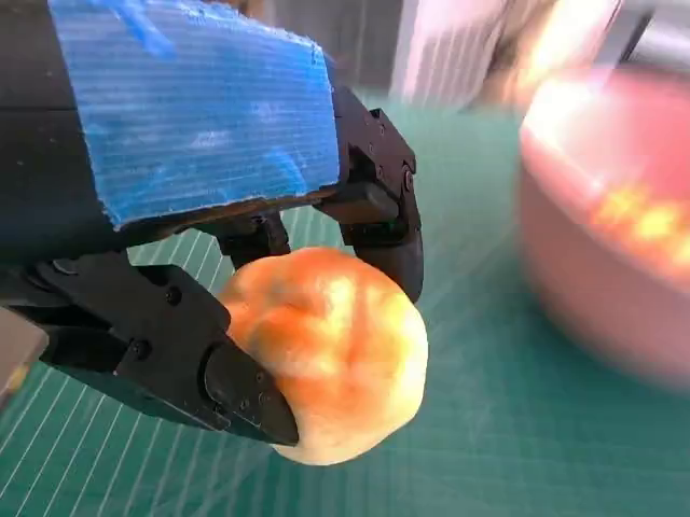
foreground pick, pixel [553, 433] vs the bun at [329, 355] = the bun at [329, 355]
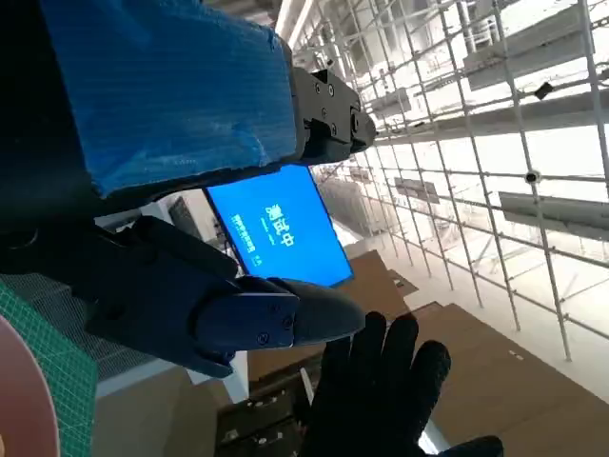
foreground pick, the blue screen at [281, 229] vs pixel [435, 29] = the blue screen at [281, 229]
